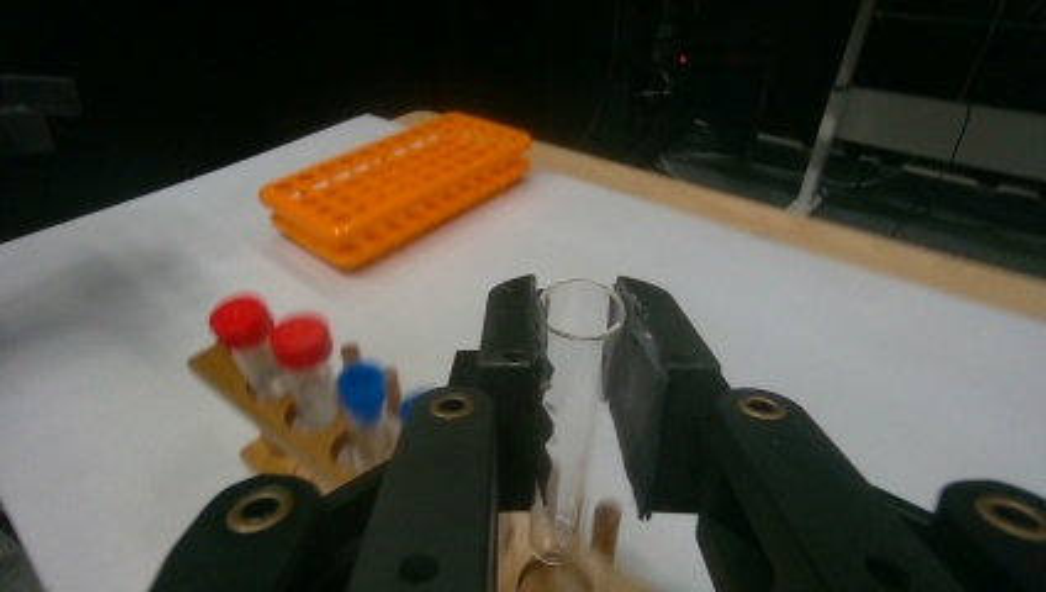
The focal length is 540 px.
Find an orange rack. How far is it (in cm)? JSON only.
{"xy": [358, 203], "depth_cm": 44.4}
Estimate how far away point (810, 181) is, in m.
1.637
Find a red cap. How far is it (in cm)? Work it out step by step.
Pixel: (240, 319)
Edge pixels: (240, 294), (240, 346)
Apparent size = 346 - 294 = 52 px
Real size: about 2.0 cm
Distance from the camera = focal length * real size / apparent size = 540 * 2.0 / 52 = 20.8 cm
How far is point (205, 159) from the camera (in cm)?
107.3
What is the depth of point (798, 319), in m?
0.382
